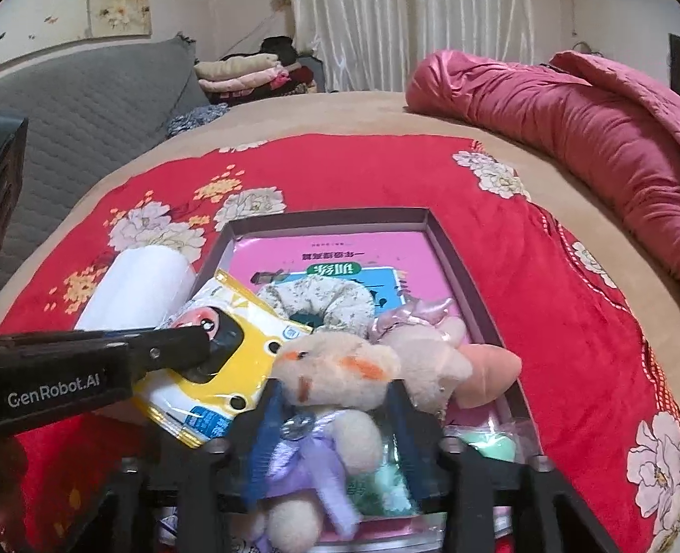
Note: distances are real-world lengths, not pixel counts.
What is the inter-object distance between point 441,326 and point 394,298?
0.296 ft

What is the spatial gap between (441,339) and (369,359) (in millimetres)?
55

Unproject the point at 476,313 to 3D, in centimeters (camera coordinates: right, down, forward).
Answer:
(10.5, 2.6, 21.7)

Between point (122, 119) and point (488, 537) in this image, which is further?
point (122, 119)

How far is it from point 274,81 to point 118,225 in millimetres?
1577

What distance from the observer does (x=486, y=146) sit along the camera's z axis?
25.57 inches

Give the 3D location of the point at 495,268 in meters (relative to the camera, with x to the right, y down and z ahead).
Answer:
(0.158, -0.011, 0.282)

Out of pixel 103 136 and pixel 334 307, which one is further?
pixel 103 136

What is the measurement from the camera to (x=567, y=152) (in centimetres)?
52.3

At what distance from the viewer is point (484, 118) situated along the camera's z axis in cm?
76.9

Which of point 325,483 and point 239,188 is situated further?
point 239,188

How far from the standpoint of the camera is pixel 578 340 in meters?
0.20

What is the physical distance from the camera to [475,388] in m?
0.15

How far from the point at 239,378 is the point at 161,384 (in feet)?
0.14

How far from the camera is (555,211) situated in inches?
15.64

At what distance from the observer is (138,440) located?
0.16 m

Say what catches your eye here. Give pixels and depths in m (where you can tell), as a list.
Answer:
- floral scrunchie [314, 296]: 0.236 m
- purple bow [308, 461]: 0.083 m
- green packet [486, 449]
- satin bow [396, 320]: 0.177 m

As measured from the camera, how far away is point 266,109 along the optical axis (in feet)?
3.94
